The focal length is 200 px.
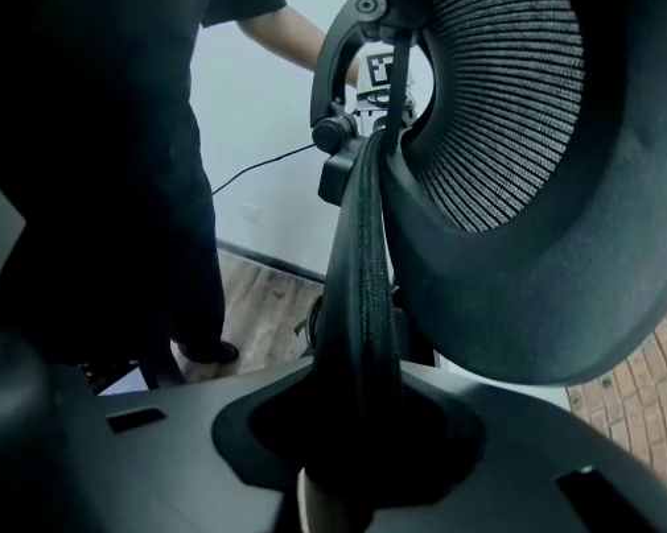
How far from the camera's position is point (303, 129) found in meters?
0.684

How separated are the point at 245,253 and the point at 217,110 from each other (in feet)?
2.673

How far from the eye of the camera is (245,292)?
1.130m

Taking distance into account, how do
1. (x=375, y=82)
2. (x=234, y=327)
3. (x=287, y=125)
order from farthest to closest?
(x=234, y=327), (x=287, y=125), (x=375, y=82)

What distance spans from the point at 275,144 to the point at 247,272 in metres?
0.766

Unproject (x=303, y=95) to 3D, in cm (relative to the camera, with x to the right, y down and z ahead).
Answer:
(-12.4, -61.4, 59.0)

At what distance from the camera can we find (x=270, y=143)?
74.0cm

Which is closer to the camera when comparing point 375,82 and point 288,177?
point 375,82

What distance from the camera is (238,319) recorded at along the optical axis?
3.352 ft

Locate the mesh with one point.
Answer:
(505, 77)

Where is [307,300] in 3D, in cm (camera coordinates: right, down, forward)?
(-16.3, 20.5, 121.4)

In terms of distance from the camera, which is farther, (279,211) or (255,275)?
(255,275)

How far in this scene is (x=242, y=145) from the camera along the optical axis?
763 mm

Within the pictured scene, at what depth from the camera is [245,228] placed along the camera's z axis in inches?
42.98

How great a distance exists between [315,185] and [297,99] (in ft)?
1.153

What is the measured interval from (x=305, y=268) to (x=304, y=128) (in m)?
0.785

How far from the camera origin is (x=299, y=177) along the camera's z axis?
82.5 centimetres

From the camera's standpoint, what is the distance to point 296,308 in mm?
1165
